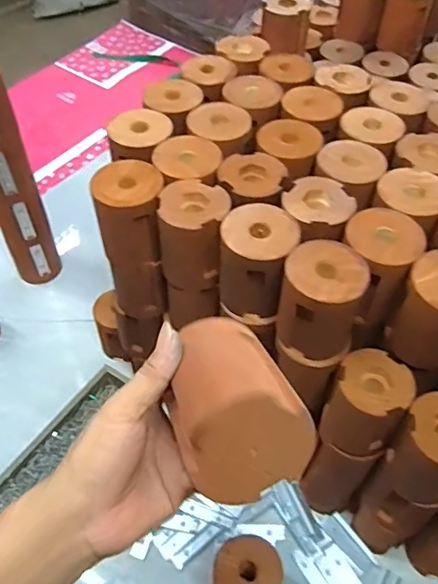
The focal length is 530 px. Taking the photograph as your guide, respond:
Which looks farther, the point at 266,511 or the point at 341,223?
the point at 266,511

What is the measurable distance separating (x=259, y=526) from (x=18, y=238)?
58.8 centimetres

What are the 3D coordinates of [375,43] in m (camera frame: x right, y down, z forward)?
(0.285, -0.452, 0.944)

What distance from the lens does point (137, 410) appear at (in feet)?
1.10

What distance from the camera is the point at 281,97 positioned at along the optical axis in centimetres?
68.6

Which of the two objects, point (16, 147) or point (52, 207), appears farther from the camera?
point (52, 207)

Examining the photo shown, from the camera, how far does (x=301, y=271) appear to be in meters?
0.50

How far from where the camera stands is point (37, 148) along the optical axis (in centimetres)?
122.8

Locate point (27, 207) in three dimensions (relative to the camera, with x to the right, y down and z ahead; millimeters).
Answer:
(-309, -137, 857)

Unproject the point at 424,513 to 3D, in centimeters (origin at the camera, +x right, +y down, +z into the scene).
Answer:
(24.0, 25.9, 61.7)

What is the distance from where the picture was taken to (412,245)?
52.1cm

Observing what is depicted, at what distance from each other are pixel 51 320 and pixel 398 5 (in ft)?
2.70

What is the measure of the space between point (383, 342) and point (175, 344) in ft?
1.06

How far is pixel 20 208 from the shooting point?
2.784 ft

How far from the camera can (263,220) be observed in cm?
54.3

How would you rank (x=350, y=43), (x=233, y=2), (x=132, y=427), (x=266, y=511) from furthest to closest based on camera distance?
(x=233, y=2) > (x=350, y=43) > (x=266, y=511) > (x=132, y=427)

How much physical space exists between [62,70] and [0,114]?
0.79 meters

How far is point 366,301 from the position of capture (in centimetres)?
56.3

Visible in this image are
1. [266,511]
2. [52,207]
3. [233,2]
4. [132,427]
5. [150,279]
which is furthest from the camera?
[233,2]

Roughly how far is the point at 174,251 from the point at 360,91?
35.0 cm

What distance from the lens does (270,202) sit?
56.8 cm

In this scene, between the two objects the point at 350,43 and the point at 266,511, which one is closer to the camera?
the point at 266,511

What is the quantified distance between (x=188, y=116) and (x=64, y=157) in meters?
0.66
